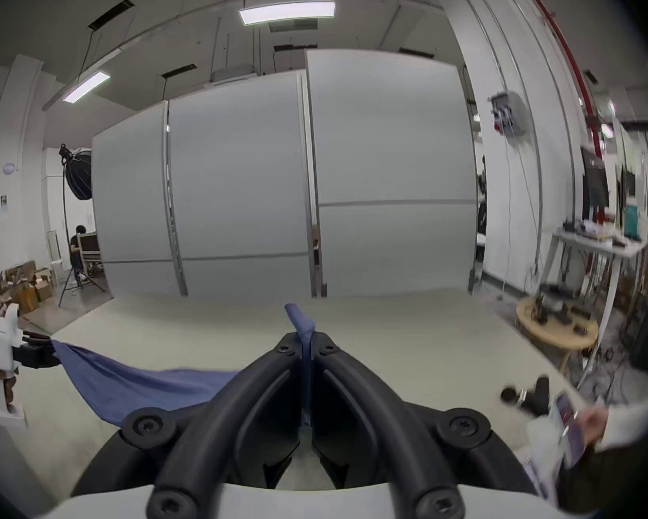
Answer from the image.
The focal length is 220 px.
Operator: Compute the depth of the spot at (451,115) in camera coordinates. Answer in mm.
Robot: 1207 millimeters
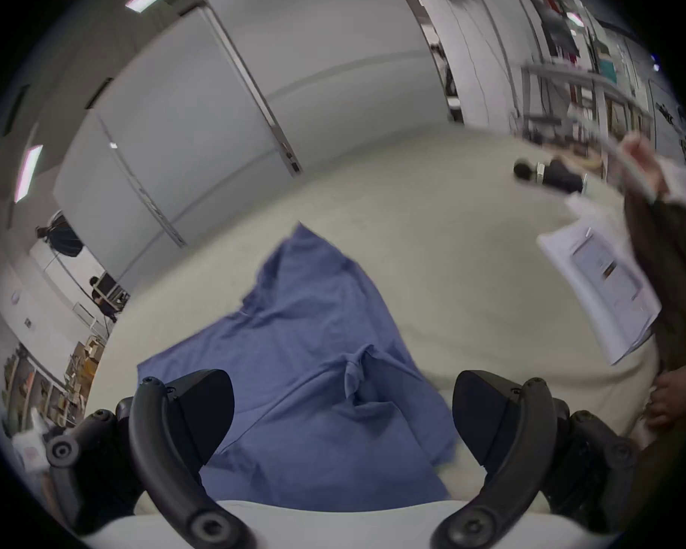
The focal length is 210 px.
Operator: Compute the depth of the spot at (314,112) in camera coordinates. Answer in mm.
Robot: 1038 millimeters
